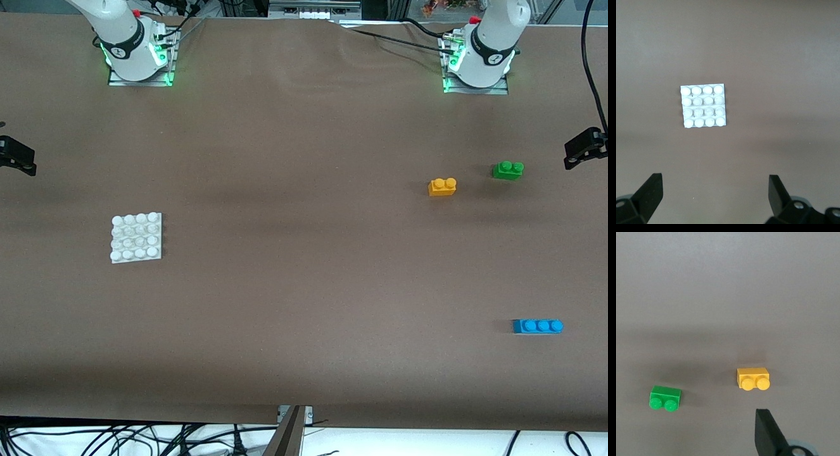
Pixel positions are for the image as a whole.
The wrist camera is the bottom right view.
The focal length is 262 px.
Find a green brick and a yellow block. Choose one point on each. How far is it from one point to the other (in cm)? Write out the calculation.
Green brick: pixel (665, 398), depth ≈ 54.7 cm
Yellow block: pixel (754, 378), depth ≈ 53.9 cm
Gap in the image plane ≈ 19.0 cm
Depth gap = 54.7 - 53.9 = 0.8 cm
Total distance = sqrt(gap in the image plane^2 + depth gap^2) = sqrt(19.0^2 + 0.8^2) = 19.0 cm
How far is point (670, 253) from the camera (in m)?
0.54
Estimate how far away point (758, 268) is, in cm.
54.1
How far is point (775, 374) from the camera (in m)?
0.58
